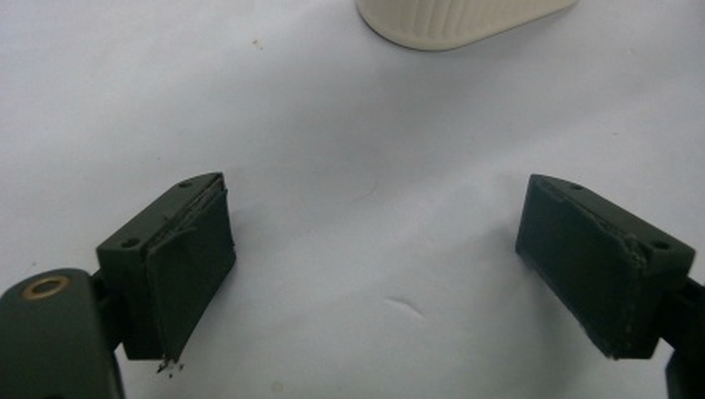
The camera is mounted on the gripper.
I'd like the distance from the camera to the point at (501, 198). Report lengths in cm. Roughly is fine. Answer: Somewhere near 11 cm.
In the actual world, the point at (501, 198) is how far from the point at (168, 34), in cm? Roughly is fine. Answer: Around 13 cm, point to point.
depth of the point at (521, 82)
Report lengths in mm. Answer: 130 mm, roughly.
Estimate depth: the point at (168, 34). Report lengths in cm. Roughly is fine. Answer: About 14 cm.
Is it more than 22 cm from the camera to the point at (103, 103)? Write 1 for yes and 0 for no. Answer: 0
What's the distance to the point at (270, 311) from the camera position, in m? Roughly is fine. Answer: I'd say 0.10 m.
